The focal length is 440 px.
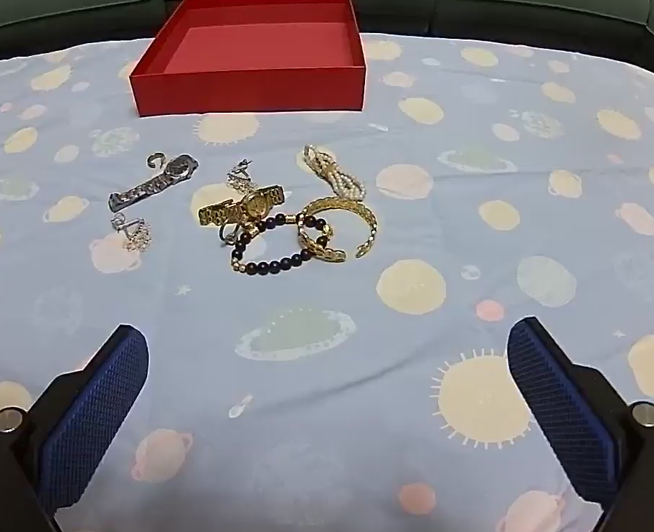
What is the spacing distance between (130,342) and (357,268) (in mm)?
217

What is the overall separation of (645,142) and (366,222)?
36.8cm

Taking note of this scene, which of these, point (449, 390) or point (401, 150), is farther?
point (401, 150)

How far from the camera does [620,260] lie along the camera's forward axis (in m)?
0.307

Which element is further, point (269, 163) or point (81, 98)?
point (81, 98)

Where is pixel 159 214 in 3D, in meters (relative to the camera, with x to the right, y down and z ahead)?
(-0.135, -0.039, 0.338)

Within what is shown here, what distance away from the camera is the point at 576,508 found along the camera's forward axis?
7.82 inches

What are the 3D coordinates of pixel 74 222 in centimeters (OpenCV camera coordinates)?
(-21.4, -3.0, 33.1)

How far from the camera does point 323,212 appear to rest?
0.341 m

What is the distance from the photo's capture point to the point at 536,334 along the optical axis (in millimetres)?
101

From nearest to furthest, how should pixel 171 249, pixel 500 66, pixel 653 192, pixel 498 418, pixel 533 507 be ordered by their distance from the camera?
pixel 533 507 < pixel 498 418 < pixel 171 249 < pixel 653 192 < pixel 500 66

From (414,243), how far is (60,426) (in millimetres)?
281

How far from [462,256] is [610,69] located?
1.575ft

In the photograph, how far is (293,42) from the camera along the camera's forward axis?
524mm

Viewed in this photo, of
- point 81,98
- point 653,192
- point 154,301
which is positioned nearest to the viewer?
point 154,301

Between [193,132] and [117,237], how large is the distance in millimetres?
141

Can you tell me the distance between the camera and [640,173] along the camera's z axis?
37.3 cm

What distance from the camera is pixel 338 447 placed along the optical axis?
0.232 meters

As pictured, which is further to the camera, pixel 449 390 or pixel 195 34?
pixel 195 34

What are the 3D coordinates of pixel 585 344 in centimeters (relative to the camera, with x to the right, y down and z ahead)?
(17.6, 6.0, 26.5)

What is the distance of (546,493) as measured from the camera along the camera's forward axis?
0.680 ft

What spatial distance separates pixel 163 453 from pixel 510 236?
11.29 inches

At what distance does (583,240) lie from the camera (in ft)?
1.051
